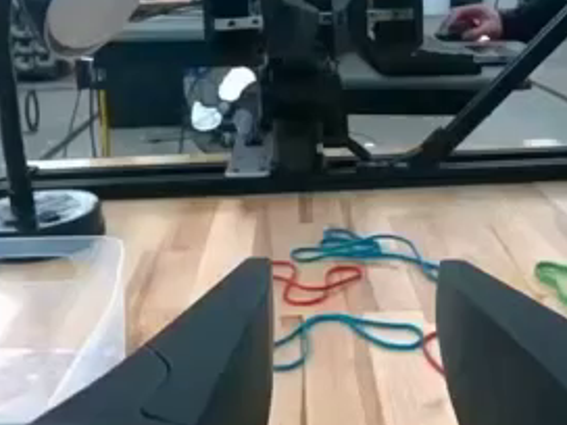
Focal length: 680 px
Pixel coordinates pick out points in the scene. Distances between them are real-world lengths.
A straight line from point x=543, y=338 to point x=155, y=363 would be 4 cm long.
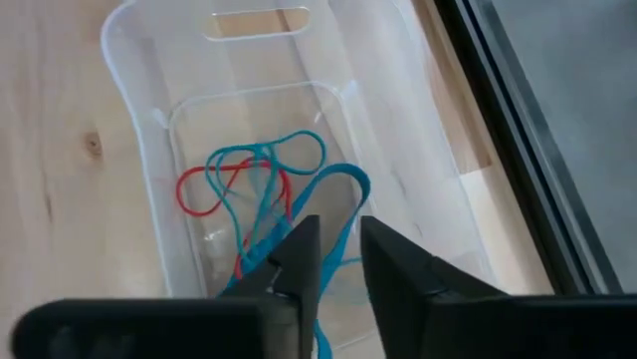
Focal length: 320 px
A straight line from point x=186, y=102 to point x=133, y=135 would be 4 cm long.
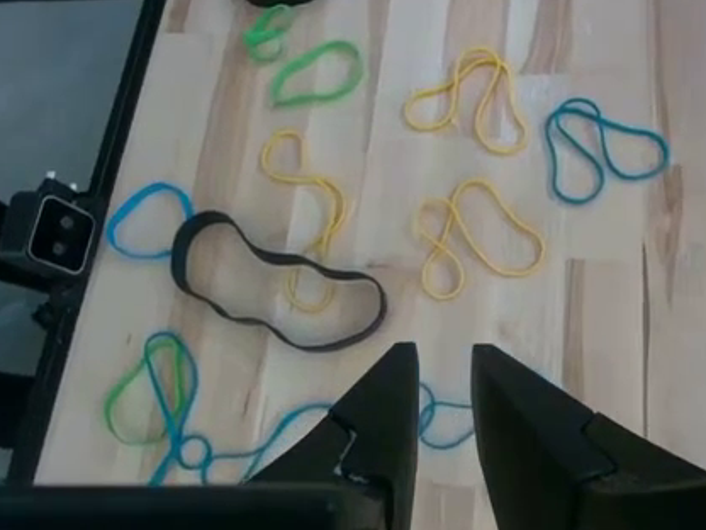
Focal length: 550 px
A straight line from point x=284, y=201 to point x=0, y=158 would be 157 cm long.
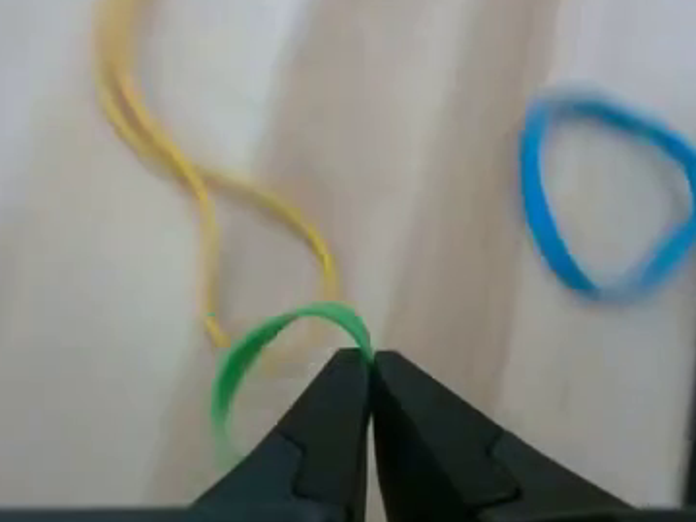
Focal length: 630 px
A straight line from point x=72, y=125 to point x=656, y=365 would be 16 cm long.
